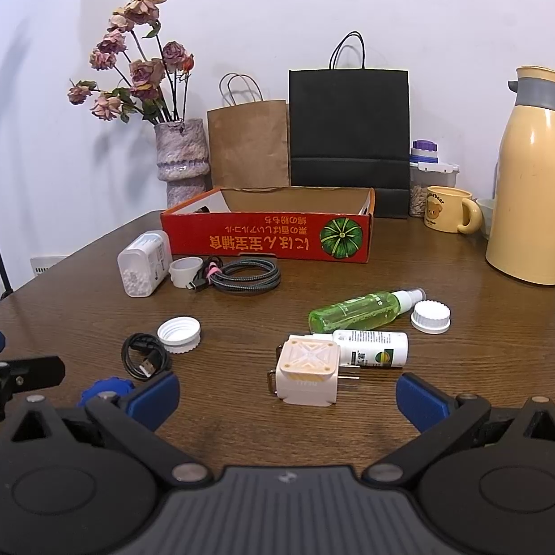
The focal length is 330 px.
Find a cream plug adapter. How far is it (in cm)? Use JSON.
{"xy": [306, 370], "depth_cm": 22.0}
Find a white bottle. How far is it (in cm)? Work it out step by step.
Position in the image: (370, 348)
Endpoints: (360, 330), (360, 366)
Apparent size = 366 - 330 = 36 px
Actual size ~ 2.9 cm
Depth = focal length * actual size / apparent size = 330 * 2.9 / 36 = 26.6 cm
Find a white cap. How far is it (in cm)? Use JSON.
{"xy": [431, 316], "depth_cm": 30.1}
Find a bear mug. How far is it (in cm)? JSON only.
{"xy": [449, 208], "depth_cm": 56.5}
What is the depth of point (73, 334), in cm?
32.5
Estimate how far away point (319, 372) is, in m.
0.218
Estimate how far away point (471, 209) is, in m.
0.528
